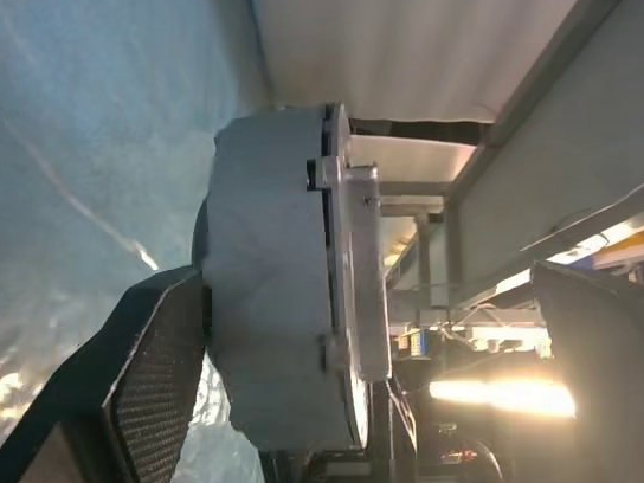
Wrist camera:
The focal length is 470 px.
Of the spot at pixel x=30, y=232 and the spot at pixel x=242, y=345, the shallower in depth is the spot at pixel x=242, y=345.
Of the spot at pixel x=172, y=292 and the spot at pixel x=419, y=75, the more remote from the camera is the spot at pixel x=419, y=75.
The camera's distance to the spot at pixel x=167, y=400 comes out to three inches.
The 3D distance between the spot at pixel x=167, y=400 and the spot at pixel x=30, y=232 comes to five inches.
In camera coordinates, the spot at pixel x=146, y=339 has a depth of three inches.
